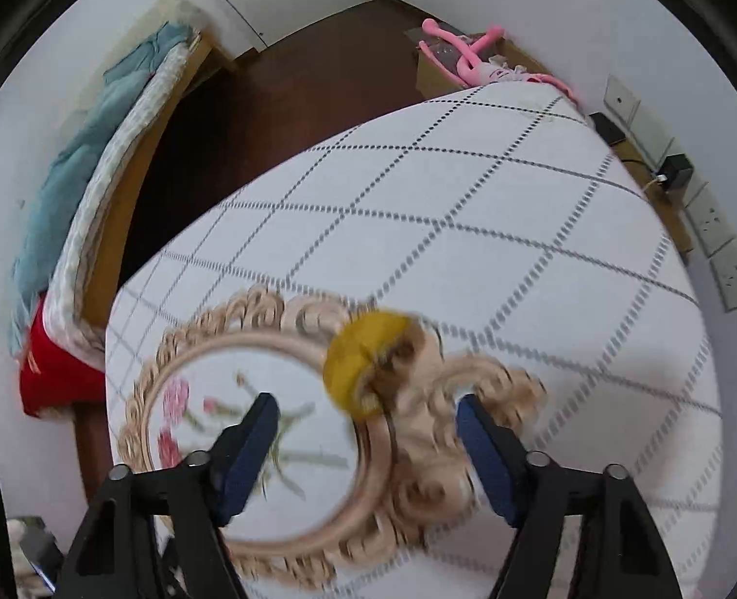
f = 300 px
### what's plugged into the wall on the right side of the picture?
it's a black plug or adapter with a cable, in one of the wall sockets.

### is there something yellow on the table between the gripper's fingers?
yes, there is

### Compute the depth of the point at (465, 222) in camera coordinates. (in m) Use a full sentence.
The picture puts the point at (465, 222) at a depth of 0.156m.

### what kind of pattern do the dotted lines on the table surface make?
a diamond-like grid

### Find the depth of the spot at pixel (229, 273). (in m) Use a full sentence.
Seen from the camera, the spot at pixel (229, 273) lies at a depth of 0.210m.

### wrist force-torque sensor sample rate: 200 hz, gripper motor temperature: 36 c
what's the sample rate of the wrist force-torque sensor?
the wrist force-torque sensor is sampling at 200 hz.

